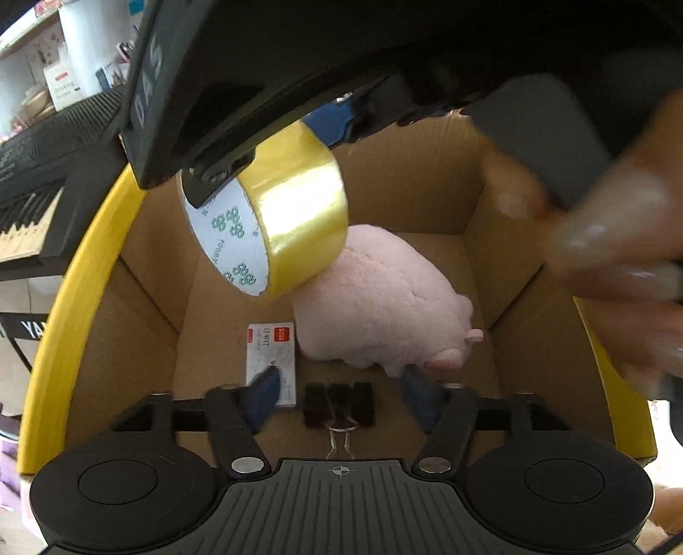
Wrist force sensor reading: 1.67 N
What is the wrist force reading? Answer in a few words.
1.67 N
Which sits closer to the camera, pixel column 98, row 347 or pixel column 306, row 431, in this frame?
pixel column 98, row 347
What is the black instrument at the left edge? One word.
Keyboard
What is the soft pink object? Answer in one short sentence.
It is a plush toy pig.
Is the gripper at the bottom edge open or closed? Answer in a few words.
It is open.
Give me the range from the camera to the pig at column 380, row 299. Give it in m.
0.153 metres
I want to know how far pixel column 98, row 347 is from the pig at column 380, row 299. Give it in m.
0.139 metres
